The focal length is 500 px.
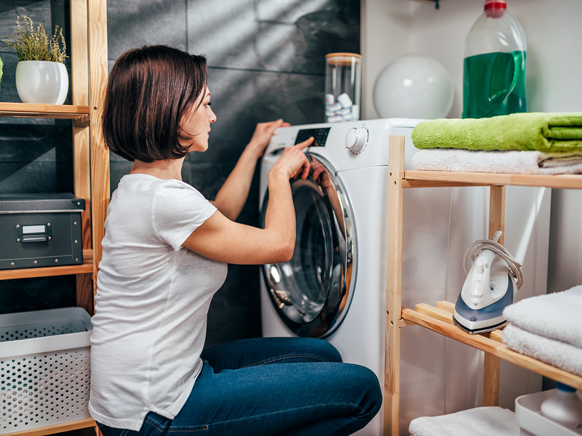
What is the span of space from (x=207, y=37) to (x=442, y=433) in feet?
5.08

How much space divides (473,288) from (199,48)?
1357 millimetres

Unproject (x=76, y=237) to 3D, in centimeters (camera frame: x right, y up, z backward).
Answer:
(-63, -6, -148)

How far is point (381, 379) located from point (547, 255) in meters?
0.74

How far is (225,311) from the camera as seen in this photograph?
2.02 metres

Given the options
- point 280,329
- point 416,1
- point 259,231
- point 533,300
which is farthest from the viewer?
point 416,1

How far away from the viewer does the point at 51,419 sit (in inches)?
57.2

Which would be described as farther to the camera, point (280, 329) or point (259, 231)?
point (280, 329)

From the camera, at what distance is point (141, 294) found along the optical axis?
110 cm

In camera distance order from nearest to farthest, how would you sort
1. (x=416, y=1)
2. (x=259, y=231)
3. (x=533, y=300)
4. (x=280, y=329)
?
(x=533, y=300) → (x=259, y=231) → (x=280, y=329) → (x=416, y=1)

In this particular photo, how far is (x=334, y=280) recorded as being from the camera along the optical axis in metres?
1.47

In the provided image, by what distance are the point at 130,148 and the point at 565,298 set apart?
3.27 feet

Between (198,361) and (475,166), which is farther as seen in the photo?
(198,361)

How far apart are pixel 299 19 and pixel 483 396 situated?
5.10ft

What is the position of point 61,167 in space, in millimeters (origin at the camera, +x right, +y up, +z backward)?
(-790, 175, -1751)

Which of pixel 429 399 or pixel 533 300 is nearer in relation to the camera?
pixel 533 300

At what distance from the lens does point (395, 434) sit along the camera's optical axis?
1263mm

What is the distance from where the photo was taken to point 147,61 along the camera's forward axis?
1141mm

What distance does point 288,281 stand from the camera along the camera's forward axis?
179 cm

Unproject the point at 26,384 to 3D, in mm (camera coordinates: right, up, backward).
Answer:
(-729, -460, -1405)

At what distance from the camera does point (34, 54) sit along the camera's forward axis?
144cm

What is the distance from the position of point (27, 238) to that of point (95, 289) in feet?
0.77

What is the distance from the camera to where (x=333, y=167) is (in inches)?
57.2
